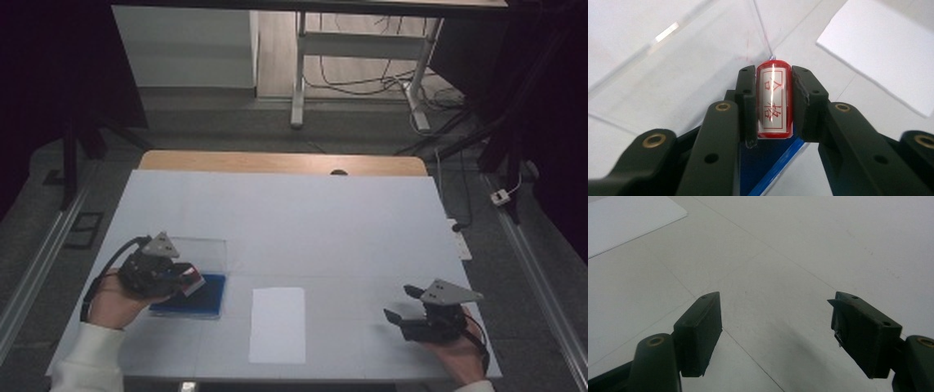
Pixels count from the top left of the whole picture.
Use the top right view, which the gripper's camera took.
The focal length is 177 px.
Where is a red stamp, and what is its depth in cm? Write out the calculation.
Location: (773, 100)
Edges: (774, 60), (774, 138)
Apparent size = 138 - 60 = 78 px
True size ≈ 4.7 cm
Distance from the camera = focal length * true size / apparent size = 177 * 4.7 / 78 = 10.7 cm
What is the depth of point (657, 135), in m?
0.064
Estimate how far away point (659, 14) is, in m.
0.225
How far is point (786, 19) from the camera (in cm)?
22.3
